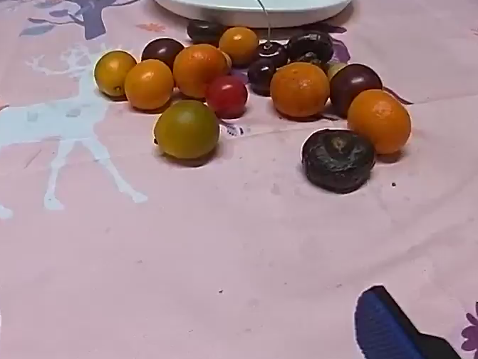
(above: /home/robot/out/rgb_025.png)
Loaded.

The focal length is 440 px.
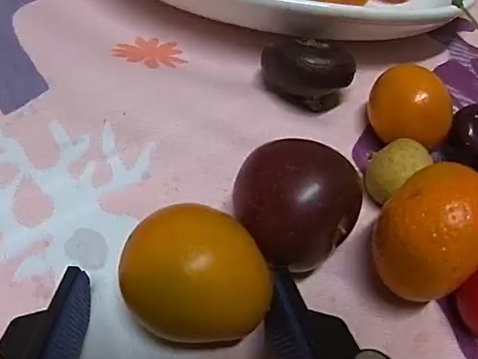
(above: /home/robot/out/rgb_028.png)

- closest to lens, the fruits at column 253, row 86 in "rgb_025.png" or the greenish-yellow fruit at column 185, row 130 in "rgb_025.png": the greenish-yellow fruit
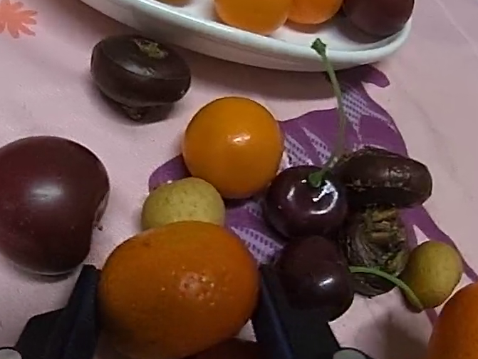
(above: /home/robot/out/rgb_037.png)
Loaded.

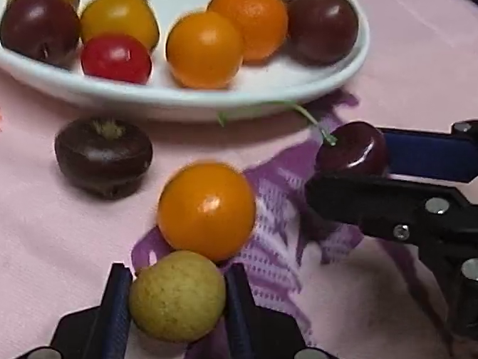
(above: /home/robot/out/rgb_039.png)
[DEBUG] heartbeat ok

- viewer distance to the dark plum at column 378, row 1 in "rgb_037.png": 20.3 cm
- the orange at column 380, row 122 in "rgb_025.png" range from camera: 25.7 cm
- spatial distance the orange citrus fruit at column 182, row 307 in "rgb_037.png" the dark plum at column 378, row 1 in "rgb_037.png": 19.3 cm
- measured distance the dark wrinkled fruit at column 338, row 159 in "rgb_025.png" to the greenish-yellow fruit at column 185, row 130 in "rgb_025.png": 9.5 cm
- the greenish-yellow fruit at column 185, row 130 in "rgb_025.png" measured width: 4.2 cm
